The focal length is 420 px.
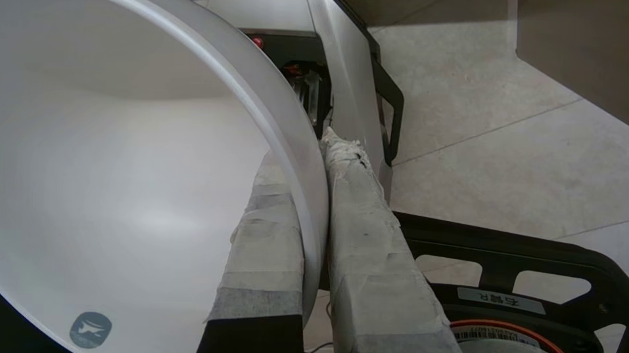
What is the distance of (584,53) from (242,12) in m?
0.58

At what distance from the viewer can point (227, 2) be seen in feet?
2.73

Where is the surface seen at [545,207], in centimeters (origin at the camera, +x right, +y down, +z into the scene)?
(59.6, 8.1, 115.5)

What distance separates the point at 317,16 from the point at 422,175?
0.56 metres

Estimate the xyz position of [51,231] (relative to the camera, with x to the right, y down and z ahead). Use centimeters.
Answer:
(-9.4, 2.0, 14.3)

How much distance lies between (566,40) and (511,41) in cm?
36.1

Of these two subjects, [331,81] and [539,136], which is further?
[539,136]

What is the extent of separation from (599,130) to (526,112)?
16.9cm

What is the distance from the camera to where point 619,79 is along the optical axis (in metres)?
0.51

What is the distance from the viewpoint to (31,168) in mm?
136

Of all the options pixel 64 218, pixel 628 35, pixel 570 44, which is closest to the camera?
pixel 64 218

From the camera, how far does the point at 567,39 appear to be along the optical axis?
665 millimetres

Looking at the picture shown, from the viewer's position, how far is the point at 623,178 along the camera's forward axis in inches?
42.87

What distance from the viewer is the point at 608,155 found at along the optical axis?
1072mm

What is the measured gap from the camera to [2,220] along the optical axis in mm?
133

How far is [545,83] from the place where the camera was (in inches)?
40.46

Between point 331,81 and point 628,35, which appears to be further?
point 331,81

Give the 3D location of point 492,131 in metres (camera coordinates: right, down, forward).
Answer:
(0.441, -0.113, 1.099)

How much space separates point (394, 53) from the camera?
1.06 metres

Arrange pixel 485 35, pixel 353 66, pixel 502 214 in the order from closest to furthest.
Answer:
1. pixel 353 66
2. pixel 485 35
3. pixel 502 214

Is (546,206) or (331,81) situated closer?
(331,81)

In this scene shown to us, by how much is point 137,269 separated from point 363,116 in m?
0.77

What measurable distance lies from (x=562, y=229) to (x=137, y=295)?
124.5cm
